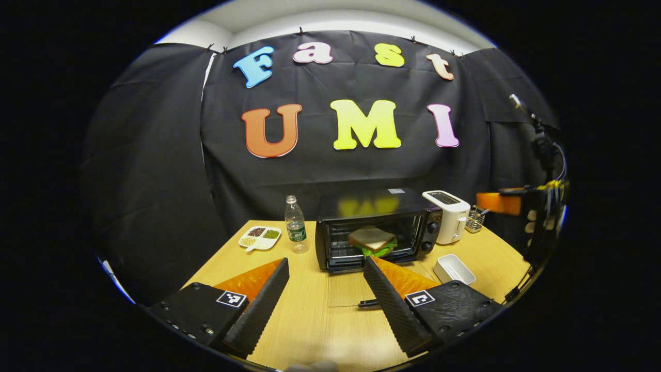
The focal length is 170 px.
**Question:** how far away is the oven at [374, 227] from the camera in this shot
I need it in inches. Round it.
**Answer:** Maybe 18 inches.

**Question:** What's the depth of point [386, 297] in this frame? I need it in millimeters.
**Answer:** Roughly 82 millimeters from the viewpoint.

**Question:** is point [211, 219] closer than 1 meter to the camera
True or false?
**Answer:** true

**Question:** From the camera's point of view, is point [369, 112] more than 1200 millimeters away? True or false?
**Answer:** false

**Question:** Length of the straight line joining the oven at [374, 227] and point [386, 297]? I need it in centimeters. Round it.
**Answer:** ~39 centimeters

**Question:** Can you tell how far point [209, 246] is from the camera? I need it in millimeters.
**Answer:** Maybe 649 millimeters.

